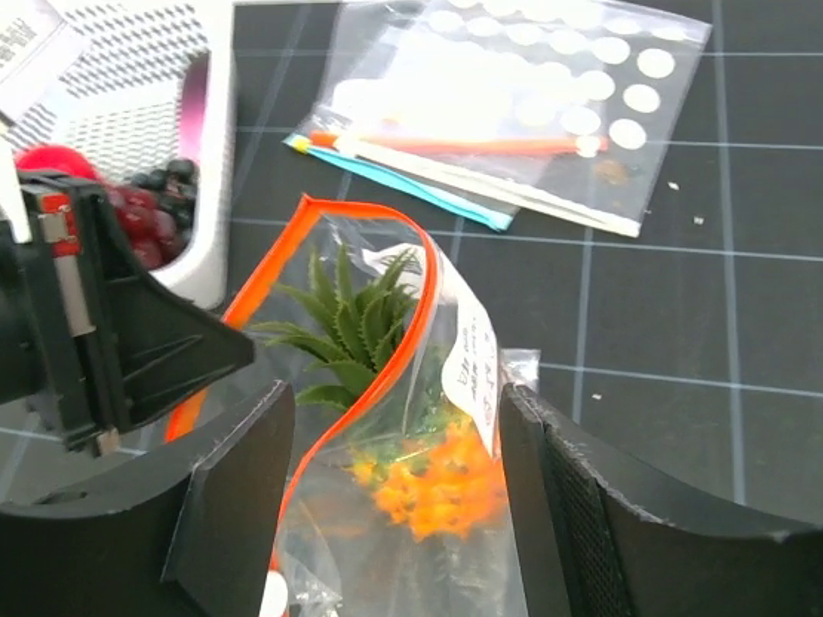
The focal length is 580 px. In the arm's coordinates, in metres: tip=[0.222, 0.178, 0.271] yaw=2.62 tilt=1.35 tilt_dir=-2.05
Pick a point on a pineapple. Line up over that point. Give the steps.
Pineapple: at (436, 481)
Going straight down, the gripper lands at: (457, 522)
Offset right in the picture ≈ -0.008 m
Offset up in the picture ≈ 0.016 m
Picture right, in the arm's axes = (cos(yaw), sin(yaw)) = (cos(2.62), sin(2.62)) = (-0.867, 0.498)
Picture up, in the arm's axes = (-sin(yaw), cos(yaw)) = (-0.498, -0.867)
Move = offset right × picture right + offset up × picture up = -0.008 × (-0.867, 0.498) + 0.016 × (-0.498, -0.867) = (-0.001, -0.018) m
Goal = tip + move = (0.222, 0.178) + (-0.001, -0.018) = (0.221, 0.160) m
Distance to move = √((-0.001)² + (-0.018)²) = 0.018 m
Lined up already (within 0.02 m)? 0.018 < 0.02, so yes
